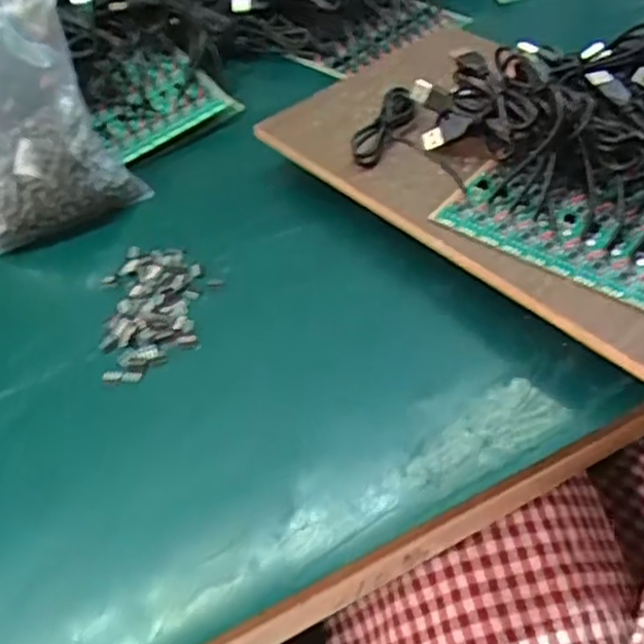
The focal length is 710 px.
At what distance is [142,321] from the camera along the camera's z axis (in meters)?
0.41

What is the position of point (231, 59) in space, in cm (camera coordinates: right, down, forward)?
(-7.8, -22.7, 60.6)

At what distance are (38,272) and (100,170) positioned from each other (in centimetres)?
8.2

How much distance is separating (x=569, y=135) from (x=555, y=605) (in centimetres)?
25.4

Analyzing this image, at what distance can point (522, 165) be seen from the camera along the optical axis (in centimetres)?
43.1

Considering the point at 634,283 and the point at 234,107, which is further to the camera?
the point at 234,107

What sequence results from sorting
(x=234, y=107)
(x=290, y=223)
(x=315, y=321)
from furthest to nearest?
(x=234, y=107)
(x=290, y=223)
(x=315, y=321)

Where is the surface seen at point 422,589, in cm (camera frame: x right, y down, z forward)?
(5.3, 14.4, 39.2)

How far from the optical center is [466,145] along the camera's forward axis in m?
0.45

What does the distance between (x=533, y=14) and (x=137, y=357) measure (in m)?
0.53

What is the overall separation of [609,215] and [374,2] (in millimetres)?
332

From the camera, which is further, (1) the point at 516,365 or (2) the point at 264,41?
(2) the point at 264,41

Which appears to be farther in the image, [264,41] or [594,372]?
[264,41]

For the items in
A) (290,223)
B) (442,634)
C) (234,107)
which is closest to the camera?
(442,634)

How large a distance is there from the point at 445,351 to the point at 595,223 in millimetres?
110

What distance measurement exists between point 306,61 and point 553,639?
47.3 centimetres

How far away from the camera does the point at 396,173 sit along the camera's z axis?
44.3cm

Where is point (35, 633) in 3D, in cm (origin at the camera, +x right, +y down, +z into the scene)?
(-13.6, 14.8, 33.1)

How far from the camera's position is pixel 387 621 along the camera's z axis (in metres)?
0.40

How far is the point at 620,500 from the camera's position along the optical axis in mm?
504

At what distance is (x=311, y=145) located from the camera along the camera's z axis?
0.47 meters

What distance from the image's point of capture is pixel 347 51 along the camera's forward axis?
0.60 metres

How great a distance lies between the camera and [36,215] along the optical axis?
460mm
